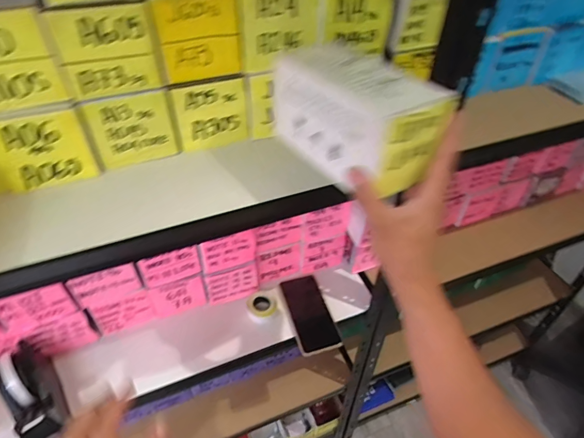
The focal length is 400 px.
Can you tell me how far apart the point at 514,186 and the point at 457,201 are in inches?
6.44

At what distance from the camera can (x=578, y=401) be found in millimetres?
1422

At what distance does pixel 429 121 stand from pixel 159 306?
57.5 cm

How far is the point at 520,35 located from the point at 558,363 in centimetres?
130.2

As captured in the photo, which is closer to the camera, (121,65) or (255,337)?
(121,65)

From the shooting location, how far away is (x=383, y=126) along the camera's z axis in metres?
0.359

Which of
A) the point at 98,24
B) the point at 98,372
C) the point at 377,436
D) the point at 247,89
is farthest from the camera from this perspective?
the point at 377,436

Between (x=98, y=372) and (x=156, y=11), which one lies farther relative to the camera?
(x=98, y=372)

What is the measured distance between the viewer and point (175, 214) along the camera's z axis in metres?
0.490

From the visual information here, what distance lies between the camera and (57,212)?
18.92 inches

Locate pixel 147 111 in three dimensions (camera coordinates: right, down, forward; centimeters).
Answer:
(-17.1, -12.7, 48.4)

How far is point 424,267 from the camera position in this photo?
0.384m

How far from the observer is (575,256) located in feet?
3.858

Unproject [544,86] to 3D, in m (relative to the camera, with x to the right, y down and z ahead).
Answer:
(0.434, -0.228, 0.687)

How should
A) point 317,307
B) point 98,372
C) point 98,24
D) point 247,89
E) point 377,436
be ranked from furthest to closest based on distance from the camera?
point 377,436
point 317,307
point 98,372
point 247,89
point 98,24

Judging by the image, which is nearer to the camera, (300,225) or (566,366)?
(300,225)

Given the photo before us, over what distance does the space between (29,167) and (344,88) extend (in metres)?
0.363

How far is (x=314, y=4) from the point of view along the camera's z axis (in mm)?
463

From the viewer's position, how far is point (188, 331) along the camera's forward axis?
0.752 metres

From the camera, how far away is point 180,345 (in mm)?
725

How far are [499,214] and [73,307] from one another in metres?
0.938

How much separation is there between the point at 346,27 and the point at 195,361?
573 millimetres

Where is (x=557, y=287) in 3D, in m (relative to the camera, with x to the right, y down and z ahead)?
(0.836, 0.215, 1.256)
